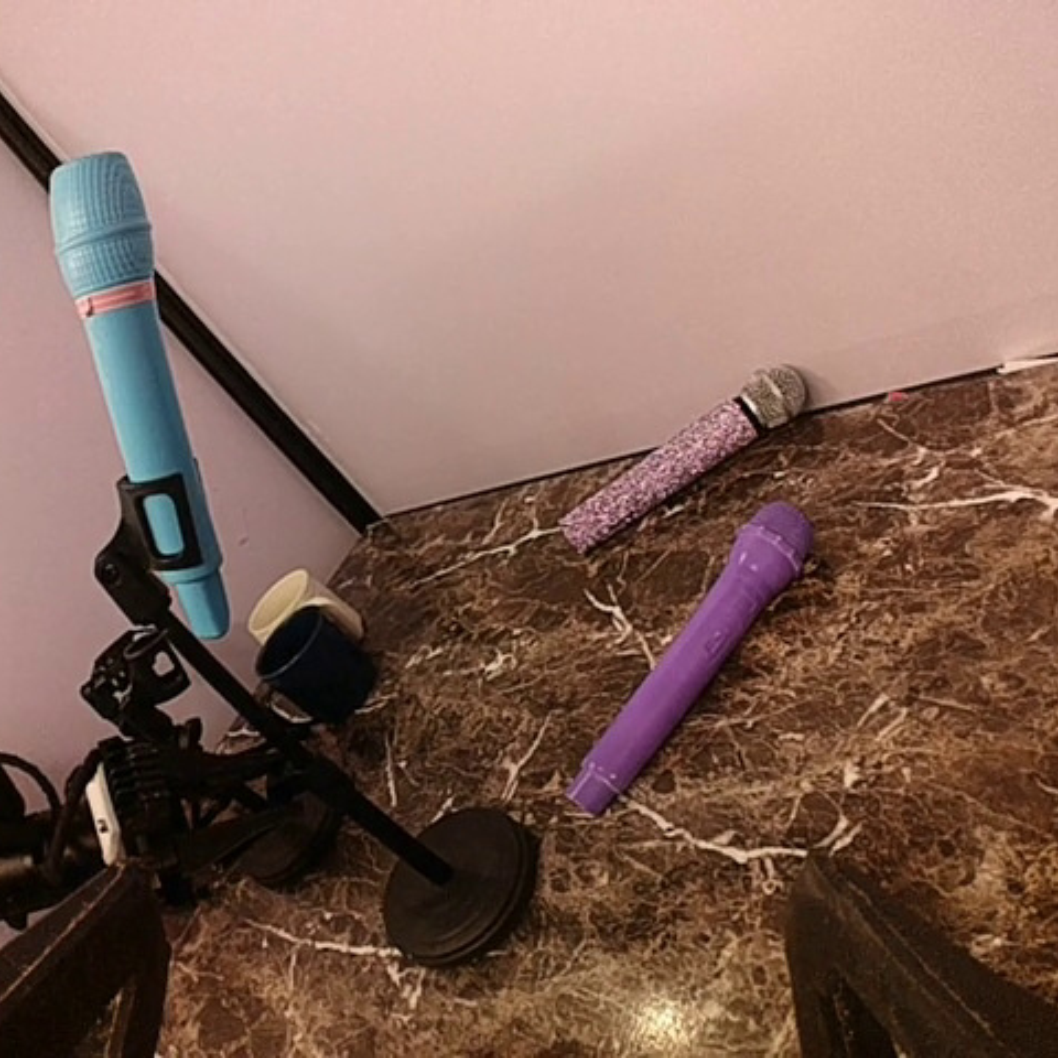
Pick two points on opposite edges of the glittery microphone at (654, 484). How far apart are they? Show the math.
Actual size ≈ 23.8 cm
Endpoints: (573, 546), (798, 376)
Size in pixels = √((798 − 573)² + (546 − 376)²) = 282 px
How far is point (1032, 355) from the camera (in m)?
0.46
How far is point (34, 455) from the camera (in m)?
0.78
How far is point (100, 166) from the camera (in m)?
0.27
